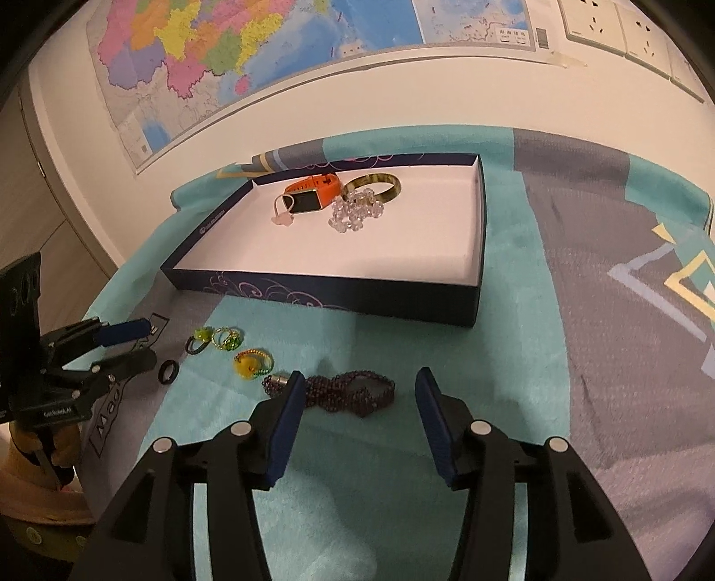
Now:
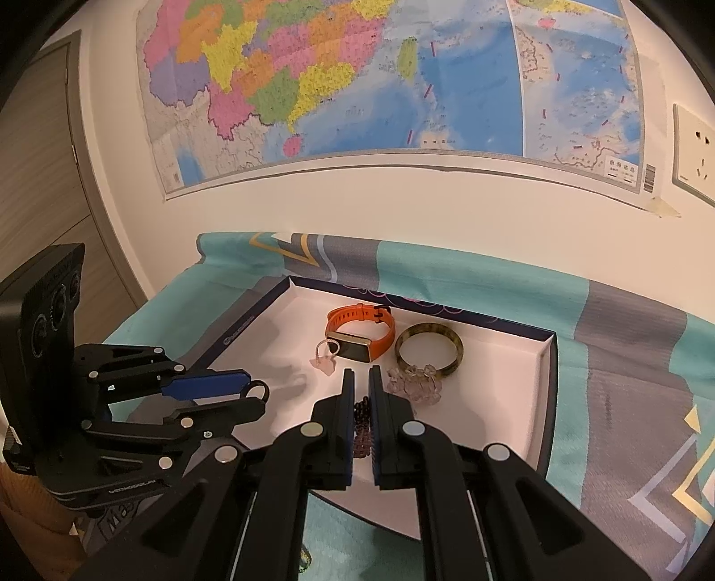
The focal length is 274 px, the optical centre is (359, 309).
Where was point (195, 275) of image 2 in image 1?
[173, 220]
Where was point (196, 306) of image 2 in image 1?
[175, 235]
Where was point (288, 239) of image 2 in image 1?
[250, 161]
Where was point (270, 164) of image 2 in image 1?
[225, 105]
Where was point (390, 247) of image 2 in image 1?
[332, 140]
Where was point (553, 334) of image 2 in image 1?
[477, 156]
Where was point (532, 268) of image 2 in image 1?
[456, 126]
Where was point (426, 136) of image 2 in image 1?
[344, 48]
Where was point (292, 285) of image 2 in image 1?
[254, 185]
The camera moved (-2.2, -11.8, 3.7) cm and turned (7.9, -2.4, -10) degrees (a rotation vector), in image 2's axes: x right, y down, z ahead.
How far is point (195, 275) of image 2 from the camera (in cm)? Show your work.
Same point in image 1: (173, 220)
Lens distortion: too large to triangulate
Estimated depth ≈ 45.6 cm
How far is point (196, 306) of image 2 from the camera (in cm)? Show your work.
Same point in image 1: (175, 235)
Lens distortion: too large to triangulate
Estimated depth ≈ 36.8 cm
